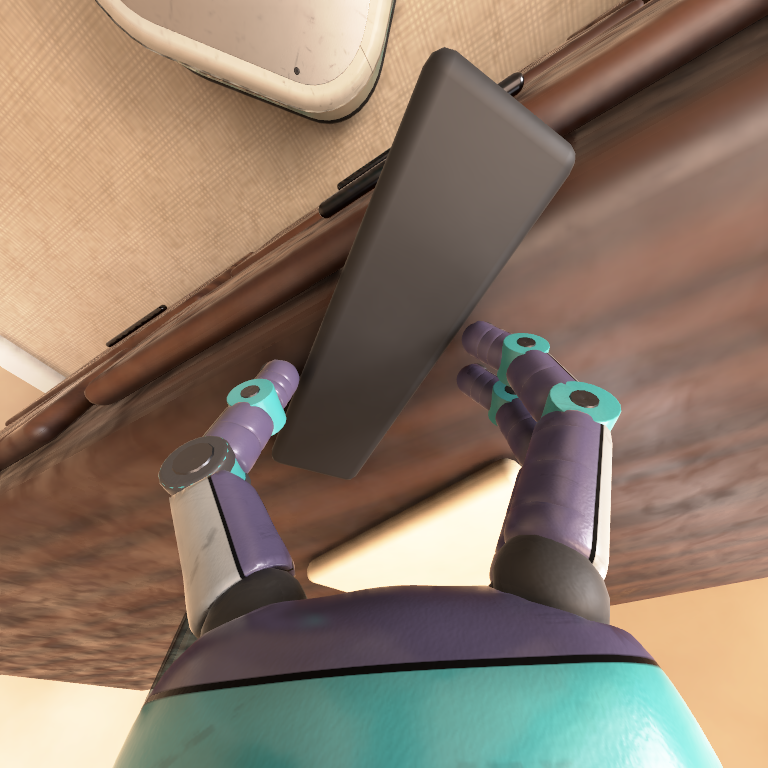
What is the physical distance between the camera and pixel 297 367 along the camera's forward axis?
13.4 centimetres

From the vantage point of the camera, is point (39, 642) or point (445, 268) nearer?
point (445, 268)

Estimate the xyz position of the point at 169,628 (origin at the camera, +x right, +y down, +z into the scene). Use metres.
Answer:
(-0.265, 0.302, 0.359)

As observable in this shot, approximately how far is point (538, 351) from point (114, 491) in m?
0.250

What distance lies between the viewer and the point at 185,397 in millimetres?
150

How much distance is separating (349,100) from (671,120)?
559mm

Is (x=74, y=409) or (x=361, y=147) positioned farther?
(x=361, y=147)

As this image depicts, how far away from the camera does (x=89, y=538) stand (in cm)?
21.8

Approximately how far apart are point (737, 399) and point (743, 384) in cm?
1.1

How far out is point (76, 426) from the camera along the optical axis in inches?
9.12

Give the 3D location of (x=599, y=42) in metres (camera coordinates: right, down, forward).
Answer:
(0.110, -0.175, 0.149)

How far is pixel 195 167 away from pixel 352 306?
35.18 inches

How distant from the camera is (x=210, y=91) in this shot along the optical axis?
62.4cm

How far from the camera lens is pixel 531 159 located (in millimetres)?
80

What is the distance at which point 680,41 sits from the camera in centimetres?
11.0

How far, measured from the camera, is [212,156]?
2.264 ft

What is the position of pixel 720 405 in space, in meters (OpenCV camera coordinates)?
(0.183, 0.012, 0.158)

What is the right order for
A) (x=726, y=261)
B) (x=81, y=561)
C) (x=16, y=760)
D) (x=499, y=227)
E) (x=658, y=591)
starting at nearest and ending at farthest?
(x=499, y=227)
(x=726, y=261)
(x=81, y=561)
(x=658, y=591)
(x=16, y=760)

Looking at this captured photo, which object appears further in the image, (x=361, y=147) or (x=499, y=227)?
(x=361, y=147)

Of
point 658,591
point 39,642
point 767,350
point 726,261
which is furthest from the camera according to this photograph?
point 39,642

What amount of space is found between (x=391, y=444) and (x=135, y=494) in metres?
0.169

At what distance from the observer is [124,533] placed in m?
0.216

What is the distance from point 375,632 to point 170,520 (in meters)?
0.239
